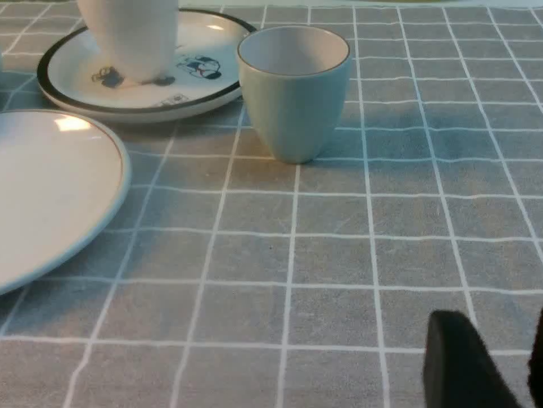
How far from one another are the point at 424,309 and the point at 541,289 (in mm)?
68

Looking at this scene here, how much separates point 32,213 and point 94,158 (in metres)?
0.05

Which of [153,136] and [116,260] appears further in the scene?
[153,136]

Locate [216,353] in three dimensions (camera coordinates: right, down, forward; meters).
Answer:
(-0.027, 0.074, 0.256)

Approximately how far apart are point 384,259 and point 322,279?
3.9 centimetres

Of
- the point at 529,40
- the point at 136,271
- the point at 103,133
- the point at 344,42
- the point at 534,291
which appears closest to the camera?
the point at 534,291

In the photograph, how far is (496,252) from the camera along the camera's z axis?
0.29 m

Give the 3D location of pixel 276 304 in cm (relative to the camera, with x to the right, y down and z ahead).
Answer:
(0.3, 5.4, 27.6)

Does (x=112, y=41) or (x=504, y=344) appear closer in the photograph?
(x=504, y=344)

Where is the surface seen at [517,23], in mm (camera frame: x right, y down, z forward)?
(255, -187, 520)

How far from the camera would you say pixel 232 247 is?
12.17 inches

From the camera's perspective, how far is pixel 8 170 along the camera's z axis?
1.191 feet

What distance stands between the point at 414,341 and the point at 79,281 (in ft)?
0.61

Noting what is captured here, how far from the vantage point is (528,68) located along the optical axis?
0.45 metres

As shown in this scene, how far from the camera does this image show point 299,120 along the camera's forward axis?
0.33m

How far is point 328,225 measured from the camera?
0.32 metres

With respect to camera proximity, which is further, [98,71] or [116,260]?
[98,71]

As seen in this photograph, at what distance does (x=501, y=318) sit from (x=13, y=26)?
0.54 m

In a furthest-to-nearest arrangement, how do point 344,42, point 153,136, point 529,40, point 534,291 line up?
1. point 529,40
2. point 153,136
3. point 344,42
4. point 534,291

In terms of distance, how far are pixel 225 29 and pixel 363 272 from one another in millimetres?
314

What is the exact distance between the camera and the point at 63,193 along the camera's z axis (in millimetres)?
342

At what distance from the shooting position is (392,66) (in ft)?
1.52

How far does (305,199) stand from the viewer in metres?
0.34
